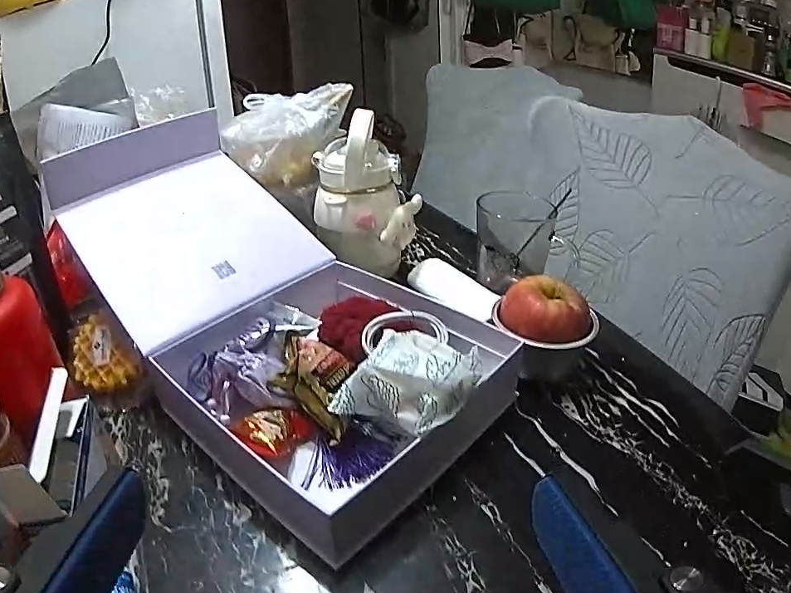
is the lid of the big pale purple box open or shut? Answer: open
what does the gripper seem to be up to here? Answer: it isn't holding anything visible, but it may be about to pick up or sort items on the table.
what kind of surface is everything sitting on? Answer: it's all on a shiny black tabletop with white marble-like veins.
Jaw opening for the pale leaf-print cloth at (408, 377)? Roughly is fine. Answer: 78 mm
